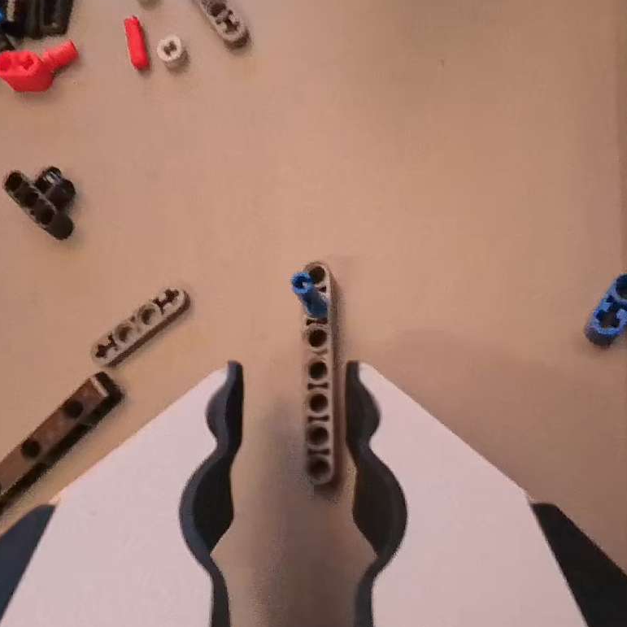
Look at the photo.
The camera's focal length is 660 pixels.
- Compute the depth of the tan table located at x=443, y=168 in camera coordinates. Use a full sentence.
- Judging by eye, the tan table located at x=443, y=168 is 177 mm from the camera.
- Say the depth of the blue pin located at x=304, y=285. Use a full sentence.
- The depth of the blue pin located at x=304, y=285 is 164 mm.
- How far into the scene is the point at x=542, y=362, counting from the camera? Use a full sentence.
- Measured from the camera, the point at x=542, y=362 is 155 mm away.
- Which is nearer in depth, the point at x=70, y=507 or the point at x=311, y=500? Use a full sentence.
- In the comparison between the point at x=70, y=507 and the point at x=311, y=500, the closer to the camera is the point at x=70, y=507.
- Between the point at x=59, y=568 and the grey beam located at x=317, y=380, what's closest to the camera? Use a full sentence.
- Between the point at x=59, y=568 and the grey beam located at x=317, y=380, the lens is nearest to the point at x=59, y=568.
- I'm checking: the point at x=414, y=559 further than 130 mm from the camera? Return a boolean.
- False
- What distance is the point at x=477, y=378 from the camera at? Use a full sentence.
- The point at x=477, y=378 lies at roughly 157 mm from the camera.
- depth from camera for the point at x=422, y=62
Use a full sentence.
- From the viewpoint of this photo, the point at x=422, y=62 is 188 mm away.
